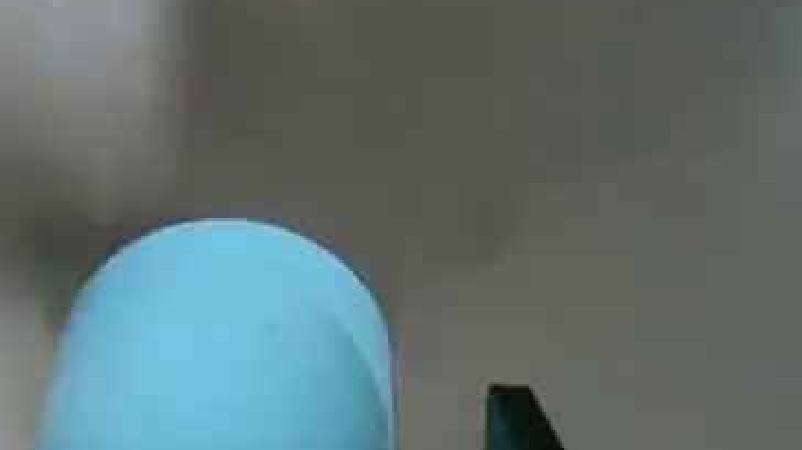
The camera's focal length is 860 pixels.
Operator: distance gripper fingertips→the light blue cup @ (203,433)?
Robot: The fingertips are 3.1 centimeters from the light blue cup @ (203,433).
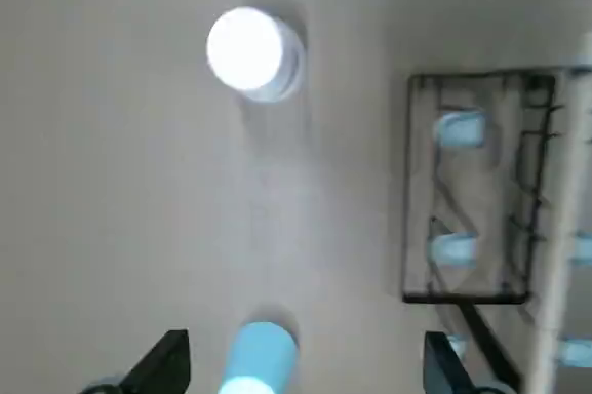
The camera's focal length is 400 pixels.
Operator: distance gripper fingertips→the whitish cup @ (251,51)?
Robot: The fingertips are 22.1 centimeters from the whitish cup @ (251,51).
